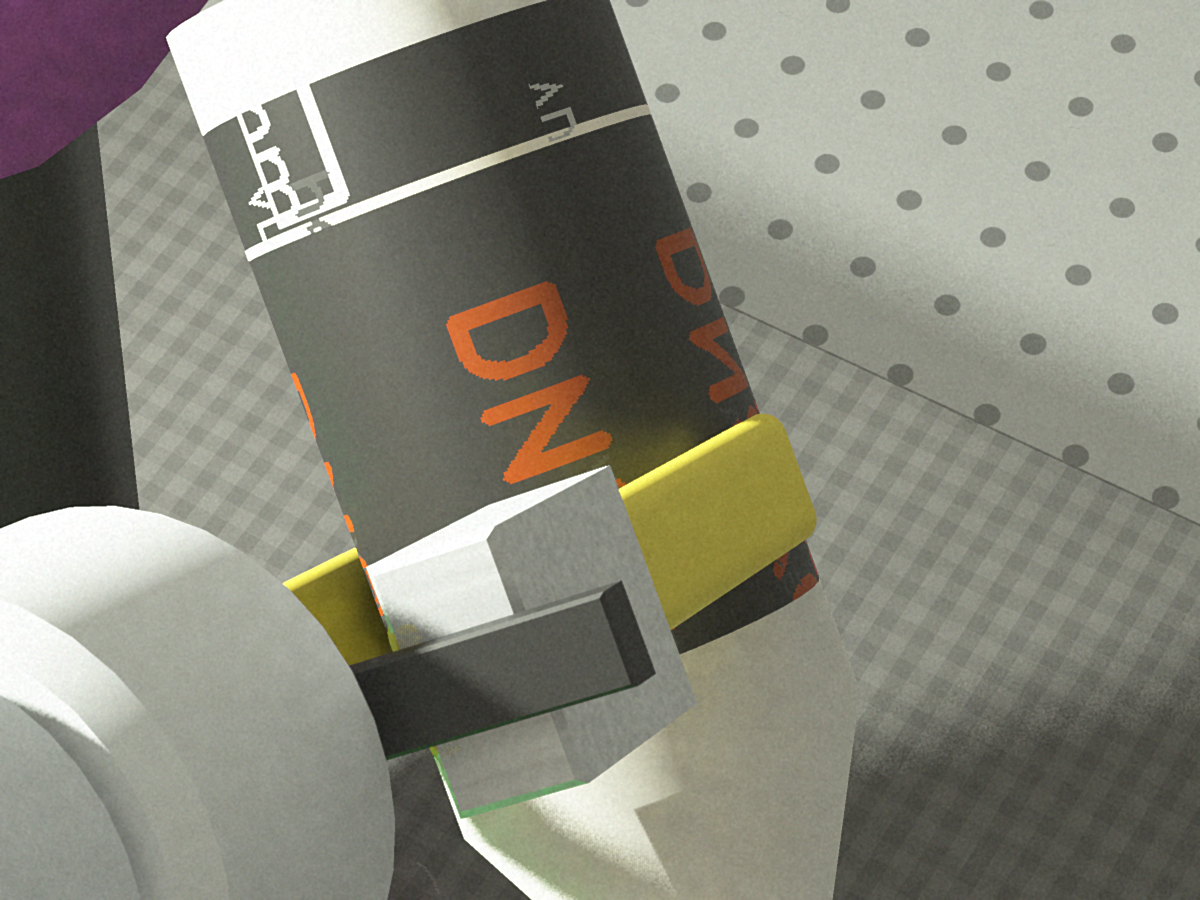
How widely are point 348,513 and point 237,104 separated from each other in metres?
0.06

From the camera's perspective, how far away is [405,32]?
442mm

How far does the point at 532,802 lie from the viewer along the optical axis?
1.490 feet

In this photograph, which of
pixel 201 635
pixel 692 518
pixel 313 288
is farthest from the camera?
pixel 313 288

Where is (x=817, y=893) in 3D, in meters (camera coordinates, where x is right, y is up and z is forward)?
(0.031, -0.064, 0.469)

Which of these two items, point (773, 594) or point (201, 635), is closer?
point (201, 635)

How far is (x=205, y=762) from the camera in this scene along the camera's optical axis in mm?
321

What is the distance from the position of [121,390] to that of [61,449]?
0.90 inches

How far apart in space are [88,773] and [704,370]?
0.16 metres

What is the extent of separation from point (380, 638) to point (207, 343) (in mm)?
497

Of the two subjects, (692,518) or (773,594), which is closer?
(692,518)

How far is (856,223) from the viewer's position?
70.76 inches

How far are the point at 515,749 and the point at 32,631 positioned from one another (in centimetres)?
6.0

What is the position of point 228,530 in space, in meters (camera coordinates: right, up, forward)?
(-0.107, -0.023, 0.931)

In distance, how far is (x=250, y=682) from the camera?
0.33 meters

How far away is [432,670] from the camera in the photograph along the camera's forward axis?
35.0 centimetres

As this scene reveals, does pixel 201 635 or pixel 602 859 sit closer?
pixel 201 635

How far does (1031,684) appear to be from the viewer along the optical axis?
888mm

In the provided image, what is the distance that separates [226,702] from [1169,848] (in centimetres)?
56.9

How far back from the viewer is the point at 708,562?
423 millimetres

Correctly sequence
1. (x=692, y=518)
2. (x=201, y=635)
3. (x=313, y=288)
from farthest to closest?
(x=313, y=288) → (x=692, y=518) → (x=201, y=635)

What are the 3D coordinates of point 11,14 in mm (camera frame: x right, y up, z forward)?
(-90, 67, 497)

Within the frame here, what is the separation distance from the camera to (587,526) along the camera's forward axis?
0.37 m
